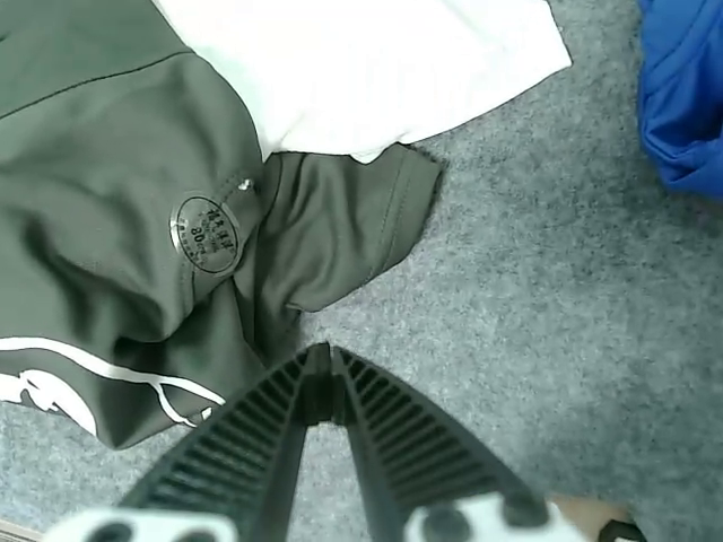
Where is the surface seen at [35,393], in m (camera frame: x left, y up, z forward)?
(0.136, -0.051, 0.215)

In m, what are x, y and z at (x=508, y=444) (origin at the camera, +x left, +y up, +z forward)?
(-0.069, -0.080, 0.238)

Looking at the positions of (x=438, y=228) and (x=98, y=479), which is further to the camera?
(x=98, y=479)

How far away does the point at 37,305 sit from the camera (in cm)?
18.9

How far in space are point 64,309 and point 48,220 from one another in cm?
3.4

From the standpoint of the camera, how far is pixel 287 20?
0.702ft

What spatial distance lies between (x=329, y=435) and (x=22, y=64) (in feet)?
0.695

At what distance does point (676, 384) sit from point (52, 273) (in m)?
0.260

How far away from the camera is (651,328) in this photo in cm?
22.5

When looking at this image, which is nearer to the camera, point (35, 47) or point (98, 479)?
point (35, 47)

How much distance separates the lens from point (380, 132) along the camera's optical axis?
0.744 ft

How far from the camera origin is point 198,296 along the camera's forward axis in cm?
21.3

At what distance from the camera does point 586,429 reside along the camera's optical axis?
0.231m

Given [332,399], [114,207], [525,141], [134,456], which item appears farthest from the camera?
[134,456]

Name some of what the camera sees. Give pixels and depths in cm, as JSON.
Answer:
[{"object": "dark green shirt", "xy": [114, 203], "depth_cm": 19.6}, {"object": "white shirt", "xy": [373, 68], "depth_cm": 21.7}]

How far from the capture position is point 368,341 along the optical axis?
0.819ft

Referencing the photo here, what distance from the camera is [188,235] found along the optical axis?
0.200 meters
